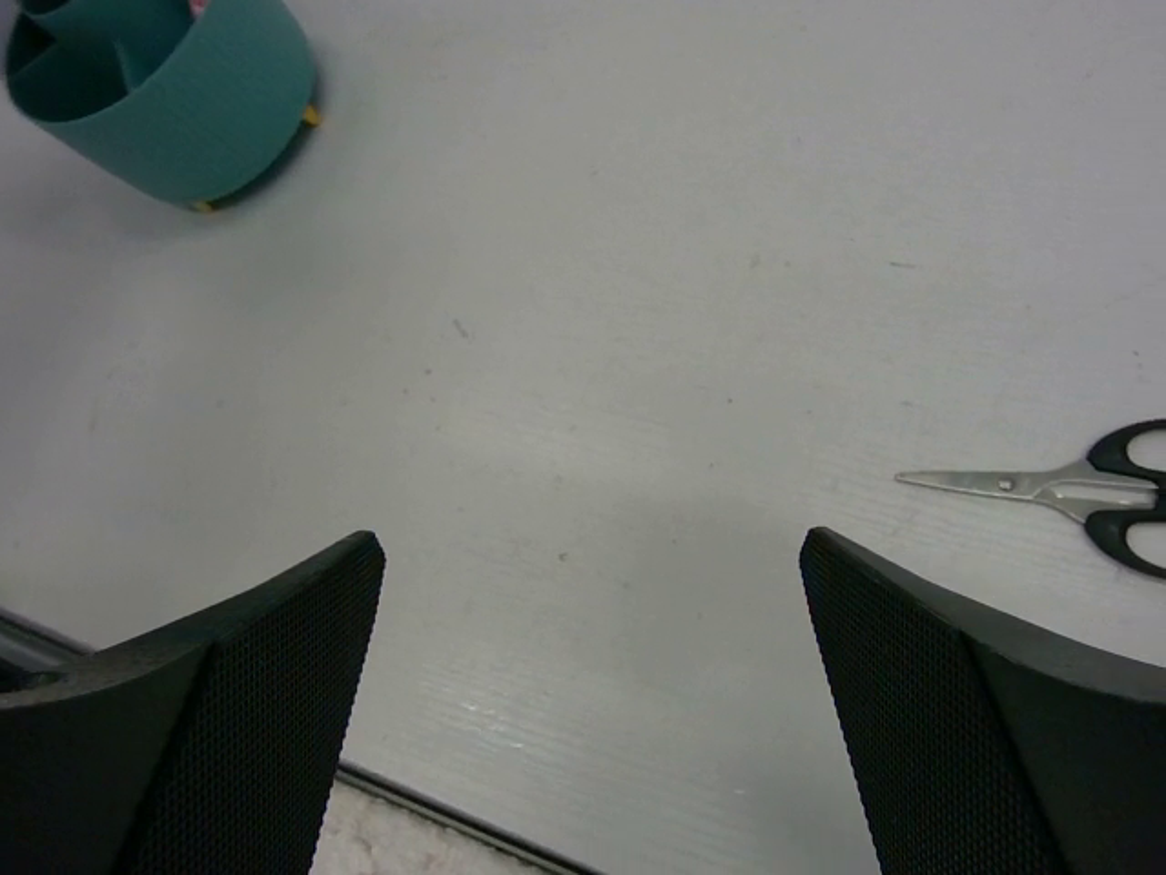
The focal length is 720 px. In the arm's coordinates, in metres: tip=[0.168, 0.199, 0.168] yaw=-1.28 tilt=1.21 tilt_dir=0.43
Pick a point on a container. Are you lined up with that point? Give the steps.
Container: pixel (173, 92)
Where the gripper would land, going straight down: (722, 605)
Gap right in the image ~ -0.250 m
Gap up in the image ~ 0.254 m
Image right, in the arm's axes = (cos(yaw), sin(yaw)) = (cos(-1.28), sin(-1.28)) = (0.287, -0.958)
Image up, in the arm's axes = (-sin(yaw), cos(yaw)) = (0.958, 0.287)
Move = gap right * image right + gap up * image up = -0.250 * (0.287, -0.958) + 0.254 * (0.958, 0.287) = (0.172, 0.312) m
Target = tip + move = (0.168, 0.199) + (0.172, 0.312) = (0.340, 0.511) m
Distance to move = sqrt(0.172**2 + 0.312**2) = 0.356 m
Lined up (within 0.02 m)? 0.356 >= 0.02, so no
